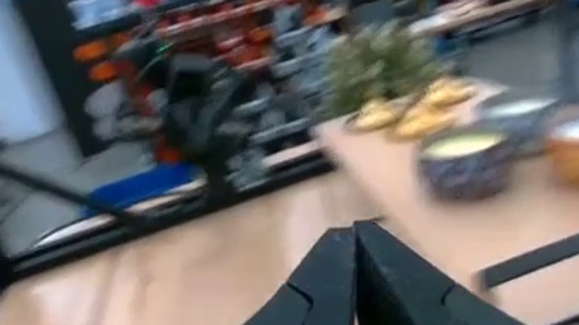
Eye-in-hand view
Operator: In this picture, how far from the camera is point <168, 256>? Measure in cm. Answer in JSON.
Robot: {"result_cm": 71}
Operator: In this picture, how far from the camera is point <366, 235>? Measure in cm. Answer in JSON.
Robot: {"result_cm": 9}
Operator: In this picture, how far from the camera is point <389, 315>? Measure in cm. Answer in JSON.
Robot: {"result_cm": 7}
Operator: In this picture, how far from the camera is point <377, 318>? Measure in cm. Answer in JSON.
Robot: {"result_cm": 8}
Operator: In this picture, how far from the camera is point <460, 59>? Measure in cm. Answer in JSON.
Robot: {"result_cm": 447}
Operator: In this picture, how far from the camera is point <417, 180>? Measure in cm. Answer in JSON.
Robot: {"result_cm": 36}
